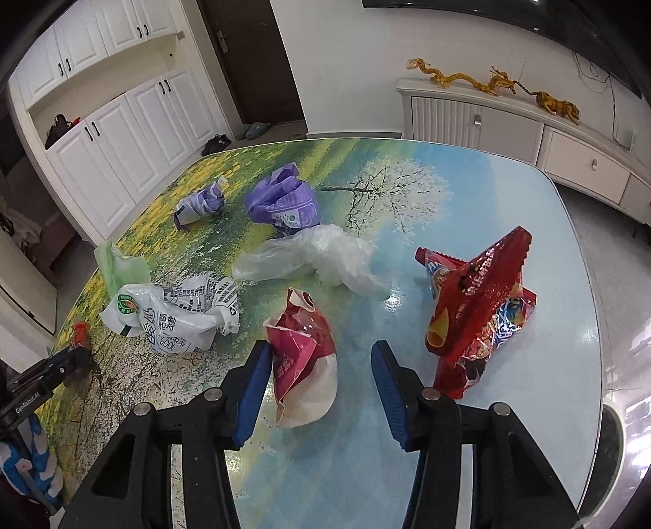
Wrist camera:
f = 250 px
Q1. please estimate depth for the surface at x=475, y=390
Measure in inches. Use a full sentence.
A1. The surface at x=475, y=390 has a depth from the camera of 4.1 in.

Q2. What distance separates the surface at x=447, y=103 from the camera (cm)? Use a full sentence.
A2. The range from the camera to the surface at x=447, y=103 is 68.8 cm.

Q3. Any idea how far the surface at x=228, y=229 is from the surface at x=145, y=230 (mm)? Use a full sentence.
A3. The actual distance between the surface at x=228, y=229 and the surface at x=145, y=230 is close to 178 mm.

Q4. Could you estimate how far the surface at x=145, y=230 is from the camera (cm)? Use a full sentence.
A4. The surface at x=145, y=230 appears at a camera distance of 29.3 cm.

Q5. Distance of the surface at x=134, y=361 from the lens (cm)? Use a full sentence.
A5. The z-distance from the camera to the surface at x=134, y=361 is 16.0 cm.

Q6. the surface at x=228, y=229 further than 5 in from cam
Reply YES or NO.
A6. YES

